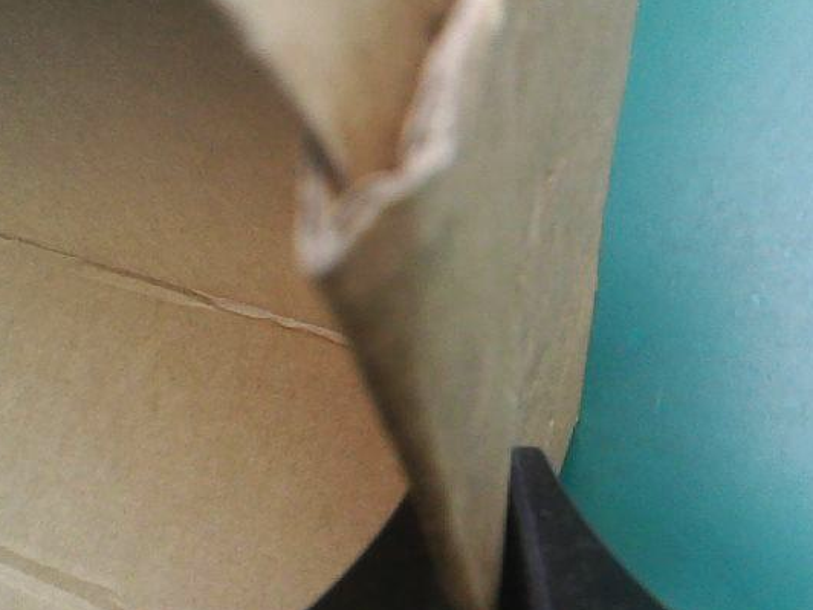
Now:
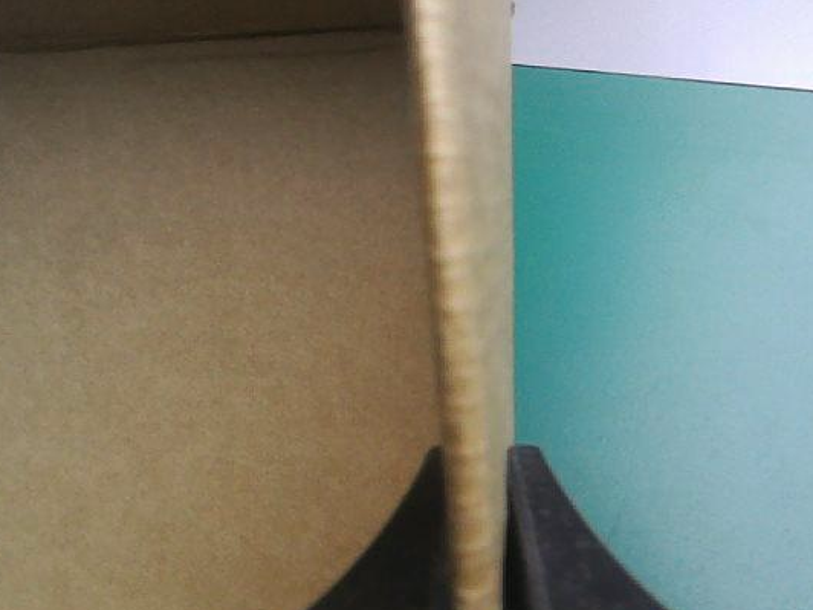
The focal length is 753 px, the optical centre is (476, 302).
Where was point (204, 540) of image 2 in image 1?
out of view
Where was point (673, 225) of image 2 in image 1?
out of view
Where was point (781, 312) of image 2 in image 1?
out of view
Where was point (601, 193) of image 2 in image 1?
out of view
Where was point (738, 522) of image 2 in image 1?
out of view
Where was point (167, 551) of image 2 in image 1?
out of view
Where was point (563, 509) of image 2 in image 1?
on the gripper
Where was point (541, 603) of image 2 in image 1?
on the gripper
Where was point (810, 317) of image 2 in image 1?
out of view
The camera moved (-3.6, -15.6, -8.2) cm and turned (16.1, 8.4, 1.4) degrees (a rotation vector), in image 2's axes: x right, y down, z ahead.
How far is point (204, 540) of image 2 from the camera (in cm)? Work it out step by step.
Same point in image 1: out of view, so can't triangulate
Estimated depth ≈ 19.3 cm
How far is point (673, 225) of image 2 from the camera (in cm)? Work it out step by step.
Same point in image 1: out of view, so can't triangulate
Estimated depth ≈ 45.1 cm
